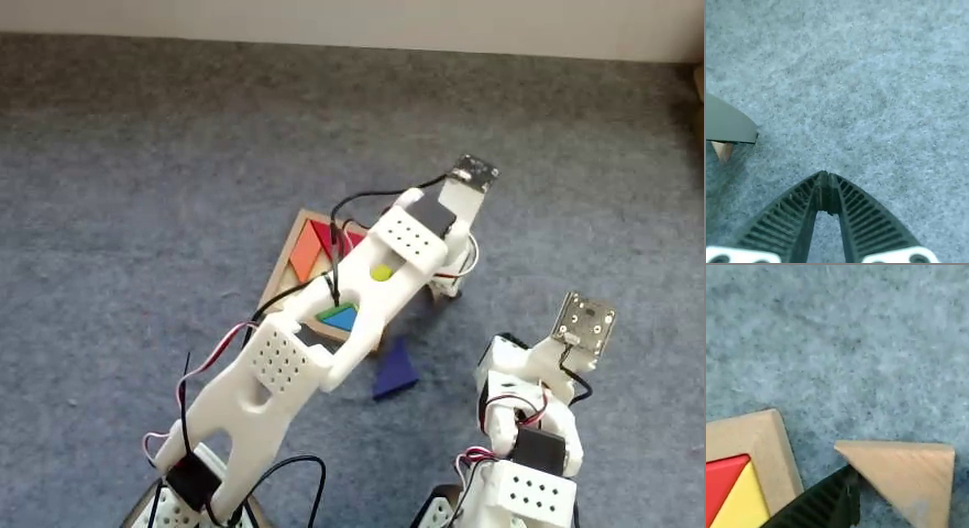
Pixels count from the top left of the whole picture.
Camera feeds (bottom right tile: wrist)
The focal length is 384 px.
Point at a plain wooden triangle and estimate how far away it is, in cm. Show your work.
Location: (910, 477)
Edge pixels: (887, 500), (943, 443)
Span in pixels = √((943 − 887)² + (500 − 443)²) = 80 px
Real span ≈ 2.3 cm
Depth = focal length × real span ÷ span in pixels = 384 × 2.3 ÷ 80 = 11.0 cm
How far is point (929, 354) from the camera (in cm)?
11.2
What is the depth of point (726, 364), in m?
0.113
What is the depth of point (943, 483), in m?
0.108
